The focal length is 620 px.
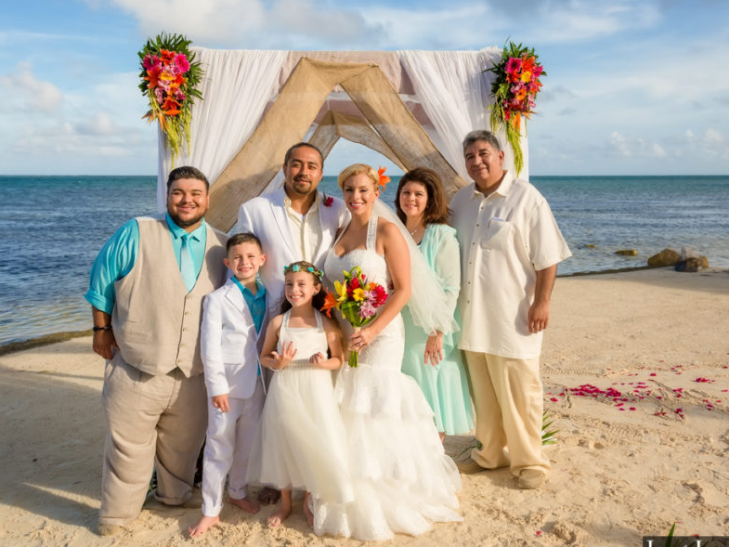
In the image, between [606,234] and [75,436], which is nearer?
[75,436]

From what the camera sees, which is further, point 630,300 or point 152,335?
point 630,300

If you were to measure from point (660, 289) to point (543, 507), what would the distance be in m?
10.2

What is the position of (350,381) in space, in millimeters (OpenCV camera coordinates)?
(-85, 648, 3732)

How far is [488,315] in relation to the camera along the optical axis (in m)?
4.28

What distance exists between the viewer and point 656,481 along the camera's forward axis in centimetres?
439

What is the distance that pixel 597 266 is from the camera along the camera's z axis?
18.1 m

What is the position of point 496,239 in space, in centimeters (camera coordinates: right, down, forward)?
(89, -23, 419)

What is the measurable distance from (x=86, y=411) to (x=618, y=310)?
8652 mm

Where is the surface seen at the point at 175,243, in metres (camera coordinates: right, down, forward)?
(-1.17, -0.18, 3.80)

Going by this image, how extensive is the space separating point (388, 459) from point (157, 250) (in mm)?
1865

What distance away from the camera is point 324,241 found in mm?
4080

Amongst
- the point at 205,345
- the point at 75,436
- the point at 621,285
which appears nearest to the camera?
the point at 205,345

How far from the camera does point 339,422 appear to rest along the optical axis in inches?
144

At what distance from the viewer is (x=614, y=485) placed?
171 inches

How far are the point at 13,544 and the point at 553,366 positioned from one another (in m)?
5.93

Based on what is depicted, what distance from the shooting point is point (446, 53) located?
5196 mm

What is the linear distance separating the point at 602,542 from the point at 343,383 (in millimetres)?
1747

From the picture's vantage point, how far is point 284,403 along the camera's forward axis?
360cm

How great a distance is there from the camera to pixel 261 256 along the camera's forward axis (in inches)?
152

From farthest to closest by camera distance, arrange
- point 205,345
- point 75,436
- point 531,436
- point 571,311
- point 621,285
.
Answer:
point 621,285, point 571,311, point 75,436, point 531,436, point 205,345

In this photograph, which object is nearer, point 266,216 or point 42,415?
point 266,216

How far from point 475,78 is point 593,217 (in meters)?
32.3
